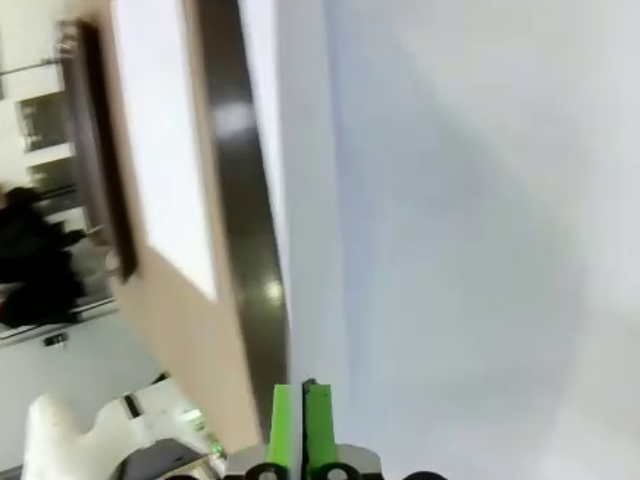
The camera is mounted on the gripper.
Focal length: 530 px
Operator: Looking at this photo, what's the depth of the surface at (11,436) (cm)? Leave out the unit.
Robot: 411.1
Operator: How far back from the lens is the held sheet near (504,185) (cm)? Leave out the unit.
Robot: 17.1
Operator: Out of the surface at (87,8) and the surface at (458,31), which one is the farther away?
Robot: surface at (87,8)
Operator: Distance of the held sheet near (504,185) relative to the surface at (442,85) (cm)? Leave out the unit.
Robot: 4.3
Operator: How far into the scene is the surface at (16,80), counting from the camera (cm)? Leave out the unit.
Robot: 364.1
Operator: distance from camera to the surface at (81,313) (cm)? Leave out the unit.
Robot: 429.0
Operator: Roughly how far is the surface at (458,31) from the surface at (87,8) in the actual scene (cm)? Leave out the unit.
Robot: 68.0
